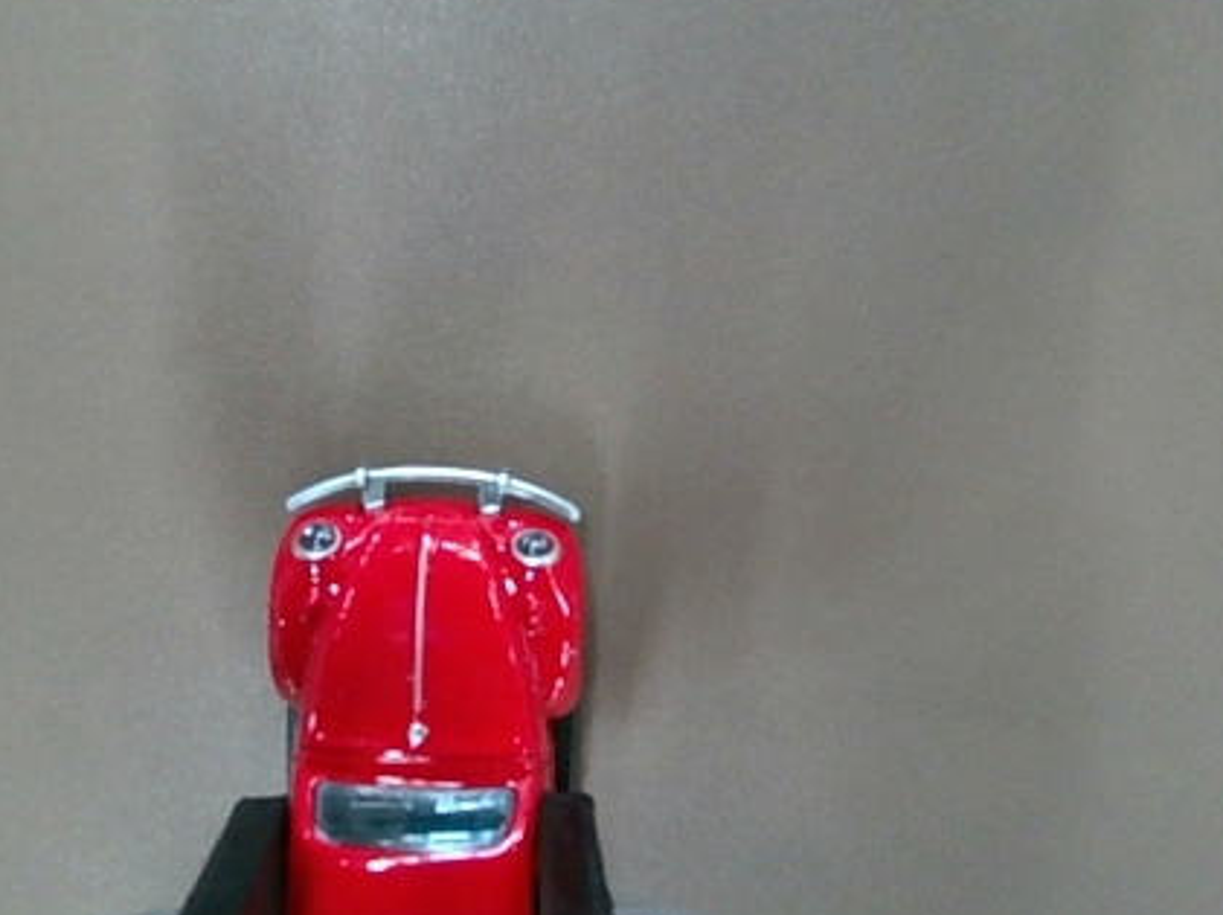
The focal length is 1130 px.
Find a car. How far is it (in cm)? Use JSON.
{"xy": [428, 582], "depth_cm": 14.8}
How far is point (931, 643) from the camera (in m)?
0.17
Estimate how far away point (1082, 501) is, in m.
0.17
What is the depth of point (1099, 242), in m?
0.16
